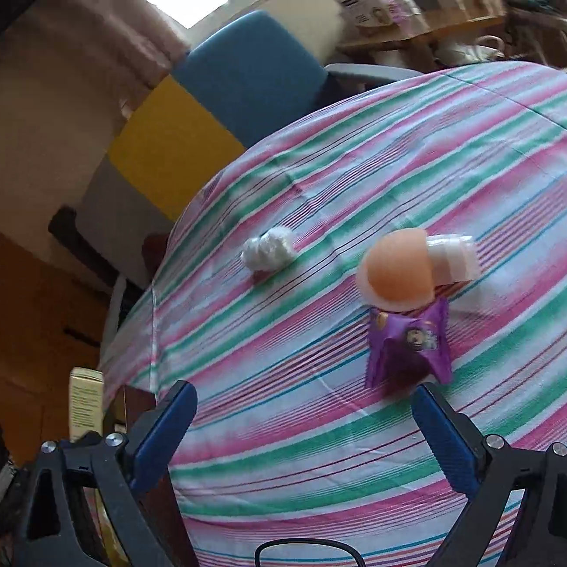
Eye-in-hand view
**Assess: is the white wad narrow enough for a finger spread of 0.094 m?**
yes

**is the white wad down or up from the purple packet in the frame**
up

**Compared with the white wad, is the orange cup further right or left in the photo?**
right

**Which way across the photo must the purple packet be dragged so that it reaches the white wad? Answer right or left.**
left

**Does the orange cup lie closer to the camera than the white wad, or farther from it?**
closer

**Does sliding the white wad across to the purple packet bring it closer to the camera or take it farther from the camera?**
closer

